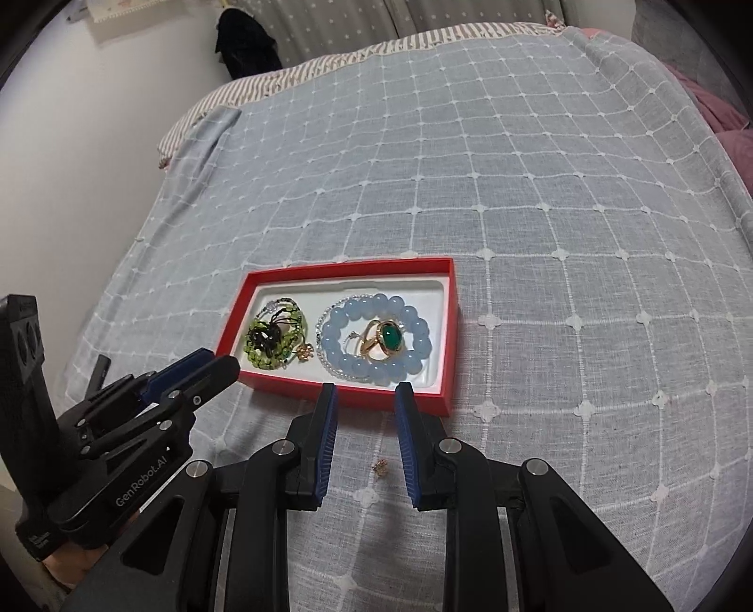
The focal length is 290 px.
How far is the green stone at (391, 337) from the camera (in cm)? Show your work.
Actual size ~ 1.8 cm
Endpoints: (389, 322), (394, 351)
Size in pixels = sqrt((394 - 389)**2 + (351 - 322)**2) = 29 px
Distance = focal length * actual size / size in pixels = 290 * 1.8 / 29 = 18.0 cm
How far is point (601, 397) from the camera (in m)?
0.145
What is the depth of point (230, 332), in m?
0.227
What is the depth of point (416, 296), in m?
0.198
